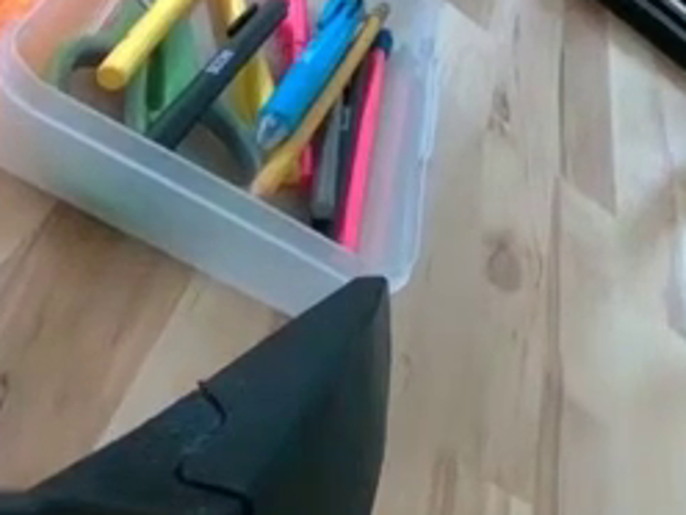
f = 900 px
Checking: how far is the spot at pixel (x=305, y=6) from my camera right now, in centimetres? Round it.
39 centimetres.
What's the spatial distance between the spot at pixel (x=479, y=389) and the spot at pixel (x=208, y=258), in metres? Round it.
0.11 metres.
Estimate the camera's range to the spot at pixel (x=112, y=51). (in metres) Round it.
0.30 metres.
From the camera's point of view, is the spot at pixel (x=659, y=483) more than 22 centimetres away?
Yes.
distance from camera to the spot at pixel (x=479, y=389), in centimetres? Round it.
32 centimetres.
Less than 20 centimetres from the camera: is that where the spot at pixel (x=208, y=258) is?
No.
